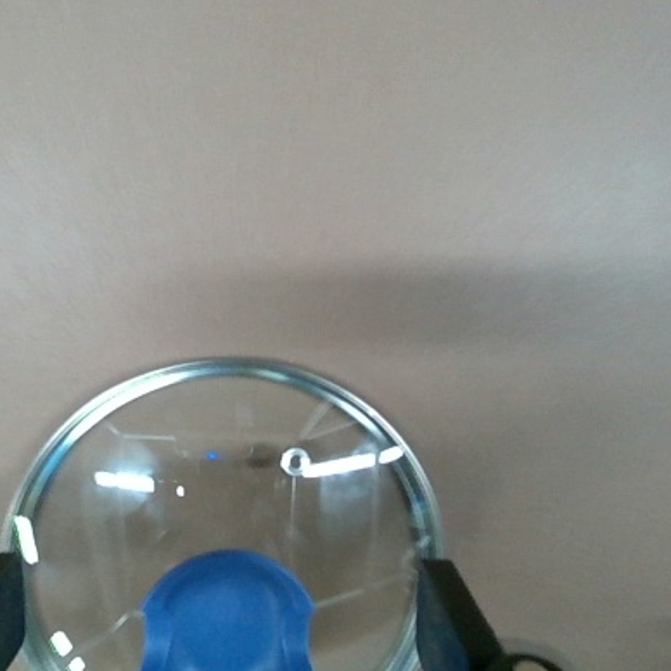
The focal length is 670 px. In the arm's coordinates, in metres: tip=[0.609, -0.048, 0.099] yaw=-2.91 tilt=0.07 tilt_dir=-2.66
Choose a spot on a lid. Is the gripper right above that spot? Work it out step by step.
Lid: pixel (220, 526)
Spot straight below the gripper: (219, 484)
Gap right in the picture ≈ 0.000 m
Gap up in the picture ≈ -0.017 m
Picture right, in the arm's axes = (cos(yaw), sin(yaw)) = (cos(-2.91), sin(-2.91)) = (-0.973, -0.230)
Picture up, in the arm's axes = (-sin(yaw), cos(yaw)) = (0.230, -0.973)
Move = gap right * picture right + gap up * picture up = 0.000 * (-0.973, -0.230) + (-0.017) * (0.230, -0.973) = (-0.004, 0.017) m
Goal = tip + move = (0.609, -0.048) + (-0.004, 0.017) = (0.605, -0.031) m
Distance to move = sqrt((-0.004)^2 + 0.017^2) = 0.017 m
Lined up (within 0.02 m)? 0.017 < 0.02, so yes
